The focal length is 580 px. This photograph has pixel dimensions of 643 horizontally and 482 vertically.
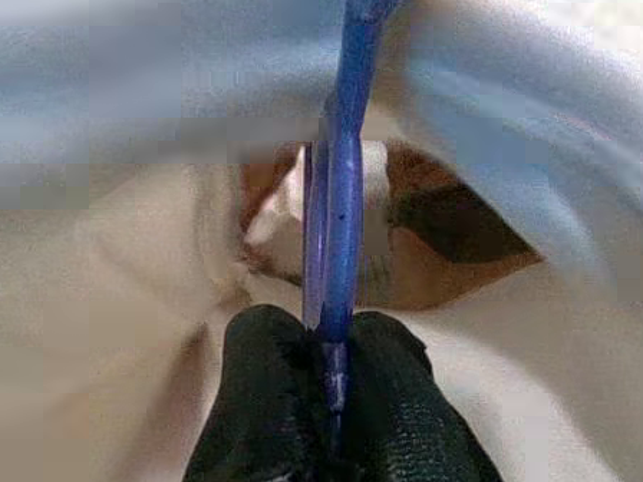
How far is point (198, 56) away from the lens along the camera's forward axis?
85 millimetres

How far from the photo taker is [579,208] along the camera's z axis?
10.1 centimetres

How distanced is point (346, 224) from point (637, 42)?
14.27 inches

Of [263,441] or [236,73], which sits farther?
[236,73]

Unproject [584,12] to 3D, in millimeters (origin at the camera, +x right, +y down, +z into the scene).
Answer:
(172, -150, 406)

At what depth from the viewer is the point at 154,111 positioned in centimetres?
8.8

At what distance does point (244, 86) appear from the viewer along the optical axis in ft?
0.286

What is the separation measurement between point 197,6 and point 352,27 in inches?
0.91

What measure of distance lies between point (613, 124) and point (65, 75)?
0.083m

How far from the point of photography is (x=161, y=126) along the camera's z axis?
0.089 m

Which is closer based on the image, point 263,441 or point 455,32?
point 263,441

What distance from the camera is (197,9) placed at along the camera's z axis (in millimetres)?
83

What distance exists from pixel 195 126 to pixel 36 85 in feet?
0.078

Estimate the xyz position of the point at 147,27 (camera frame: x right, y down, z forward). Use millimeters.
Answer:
(-25, -30, 83)

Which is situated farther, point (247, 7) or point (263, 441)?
point (247, 7)

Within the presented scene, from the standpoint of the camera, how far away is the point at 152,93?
0.283 feet

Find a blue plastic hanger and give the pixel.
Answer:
[333,221]

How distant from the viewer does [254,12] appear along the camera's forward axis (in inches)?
3.24
